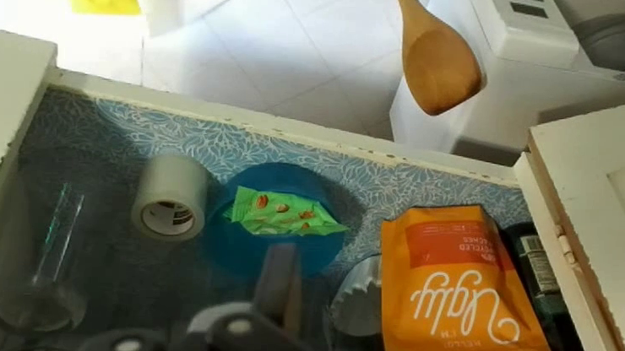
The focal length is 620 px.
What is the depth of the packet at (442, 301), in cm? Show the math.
Actual size ≈ 12.6 cm
Endpoints: (381, 308), (524, 293)
Size in pixels = sqrt((524 - 381)^2 + (308 - 293)^2) = 144 px
Depth = focal length * actual size / size in pixels = 620 * 12.6 / 144 = 54.2 cm
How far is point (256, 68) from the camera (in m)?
0.881
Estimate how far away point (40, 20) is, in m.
0.802
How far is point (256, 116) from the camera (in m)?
0.506
